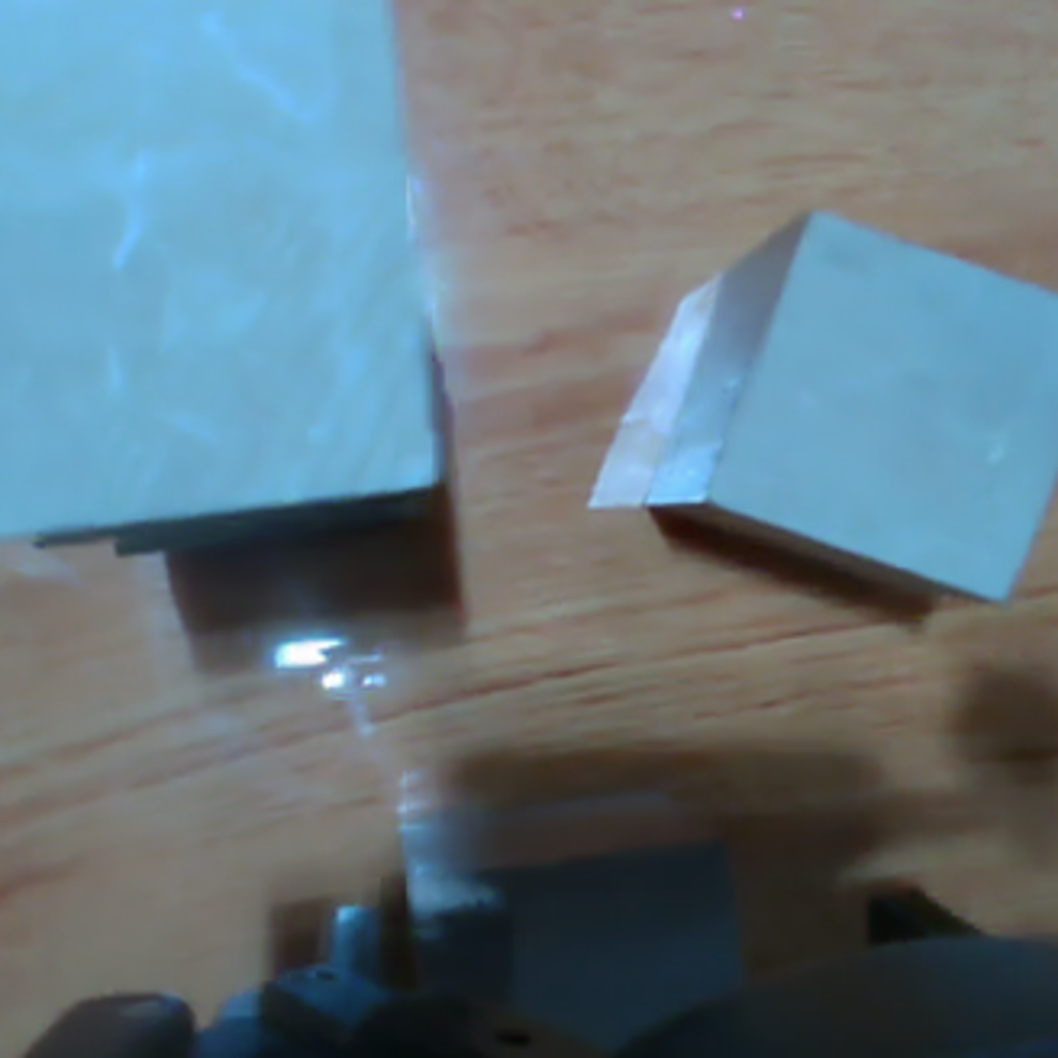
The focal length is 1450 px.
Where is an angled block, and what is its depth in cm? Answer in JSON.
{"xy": [872, 408], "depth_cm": 26.9}
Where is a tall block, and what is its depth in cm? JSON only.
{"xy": [130, 262], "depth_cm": 15.2}
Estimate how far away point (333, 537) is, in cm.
33.1
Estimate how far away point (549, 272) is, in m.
0.329
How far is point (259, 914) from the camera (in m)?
0.335
